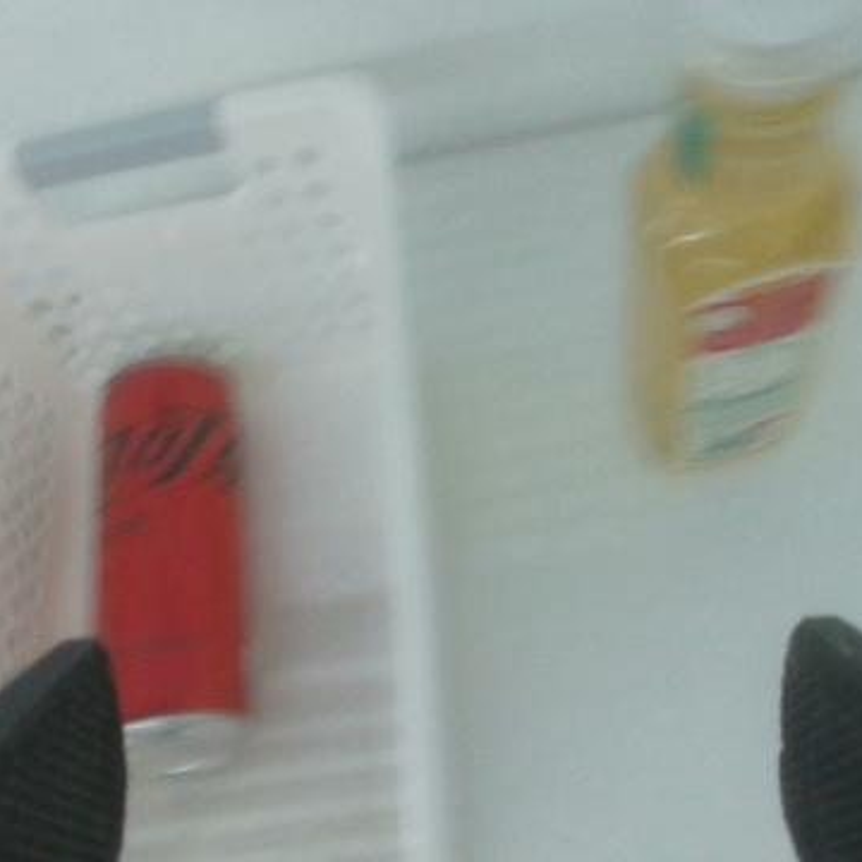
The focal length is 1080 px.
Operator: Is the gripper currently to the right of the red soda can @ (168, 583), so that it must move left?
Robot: yes
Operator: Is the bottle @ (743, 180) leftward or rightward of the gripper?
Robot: The answer is right.
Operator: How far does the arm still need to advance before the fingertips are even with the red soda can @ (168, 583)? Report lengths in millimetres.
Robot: About 223 mm.
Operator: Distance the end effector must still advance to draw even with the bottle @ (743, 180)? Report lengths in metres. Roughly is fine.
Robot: 0.19 m forward.
